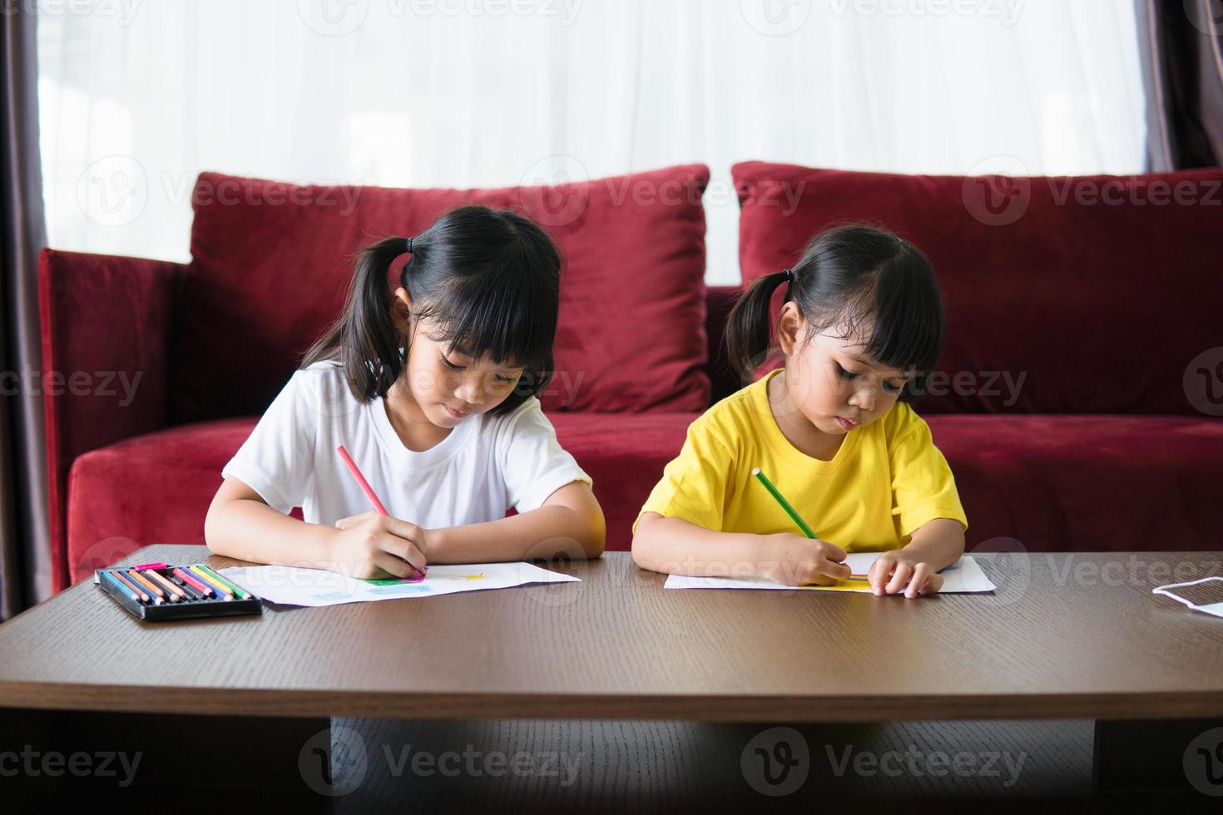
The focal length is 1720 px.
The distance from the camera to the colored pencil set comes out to 1.6m.
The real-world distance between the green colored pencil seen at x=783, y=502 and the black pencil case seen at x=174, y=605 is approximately 0.6m.
